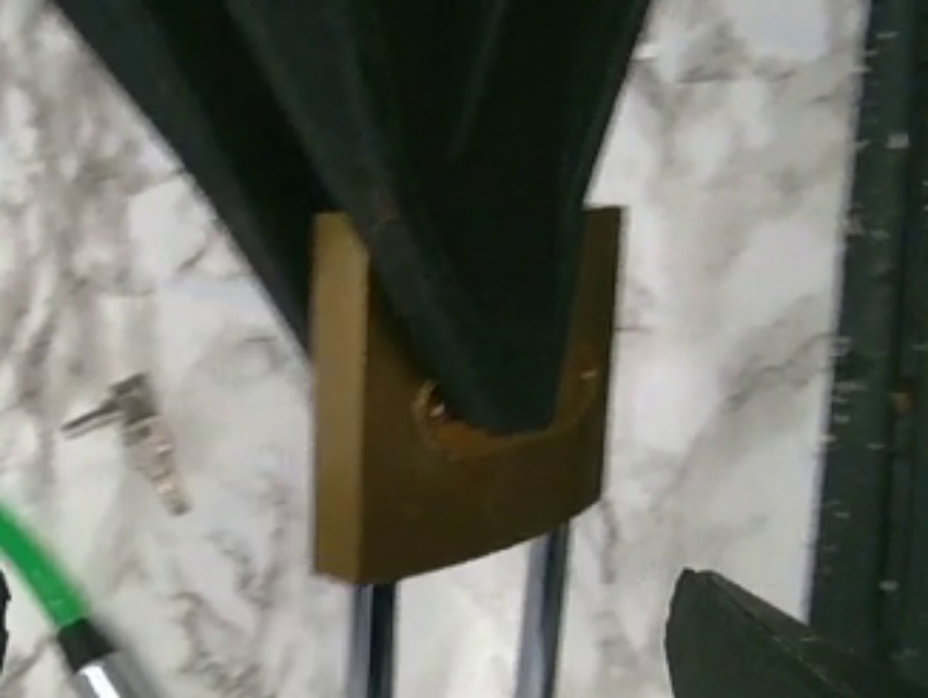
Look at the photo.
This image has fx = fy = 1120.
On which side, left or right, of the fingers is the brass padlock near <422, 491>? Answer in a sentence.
Relative to the end effector, the brass padlock near <422, 491> falls on the right.
